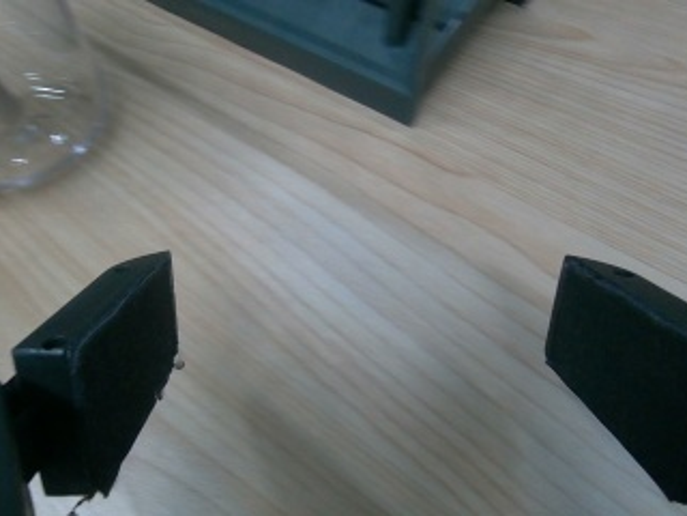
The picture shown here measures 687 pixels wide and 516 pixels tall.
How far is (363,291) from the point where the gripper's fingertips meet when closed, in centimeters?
2.5

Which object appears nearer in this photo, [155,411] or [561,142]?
[155,411]

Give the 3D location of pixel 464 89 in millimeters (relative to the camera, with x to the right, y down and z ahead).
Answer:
(46, -65, 181)

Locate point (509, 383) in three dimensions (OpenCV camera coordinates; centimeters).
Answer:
(4.3, 3.3, 12.3)

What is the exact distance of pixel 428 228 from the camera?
5.85 inches

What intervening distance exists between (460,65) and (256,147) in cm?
8.8

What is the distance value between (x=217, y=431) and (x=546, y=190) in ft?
0.407

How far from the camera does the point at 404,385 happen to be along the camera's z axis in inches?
4.85

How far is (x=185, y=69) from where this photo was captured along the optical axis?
19.3 cm

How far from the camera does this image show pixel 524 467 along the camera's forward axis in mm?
113

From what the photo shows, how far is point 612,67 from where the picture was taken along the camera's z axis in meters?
0.186

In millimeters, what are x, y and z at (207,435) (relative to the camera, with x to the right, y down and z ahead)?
(-35, 45, 117)

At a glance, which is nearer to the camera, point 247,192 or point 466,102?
point 247,192

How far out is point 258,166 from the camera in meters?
0.164

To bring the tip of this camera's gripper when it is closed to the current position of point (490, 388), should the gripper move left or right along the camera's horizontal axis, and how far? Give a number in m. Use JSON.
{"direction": "right", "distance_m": 0.036}

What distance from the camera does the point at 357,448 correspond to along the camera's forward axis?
4.55 inches

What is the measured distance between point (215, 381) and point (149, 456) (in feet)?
0.079

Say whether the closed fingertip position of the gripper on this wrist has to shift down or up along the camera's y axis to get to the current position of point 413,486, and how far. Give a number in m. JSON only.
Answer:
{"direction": "down", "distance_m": 0.048}

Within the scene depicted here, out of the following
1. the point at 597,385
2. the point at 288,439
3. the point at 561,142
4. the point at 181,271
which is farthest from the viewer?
the point at 561,142

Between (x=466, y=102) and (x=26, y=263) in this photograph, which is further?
(x=466, y=102)

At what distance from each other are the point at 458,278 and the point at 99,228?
4.59 inches

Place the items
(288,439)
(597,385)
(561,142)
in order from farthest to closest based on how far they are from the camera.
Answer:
(561,142)
(288,439)
(597,385)

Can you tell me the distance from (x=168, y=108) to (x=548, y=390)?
164 millimetres

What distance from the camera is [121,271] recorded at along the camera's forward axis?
0.080 m

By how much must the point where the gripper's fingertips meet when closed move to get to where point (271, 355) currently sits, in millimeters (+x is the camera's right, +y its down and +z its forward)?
(-22, 20, 15)

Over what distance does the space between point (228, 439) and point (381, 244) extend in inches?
2.80

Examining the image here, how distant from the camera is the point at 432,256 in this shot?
0.143 meters
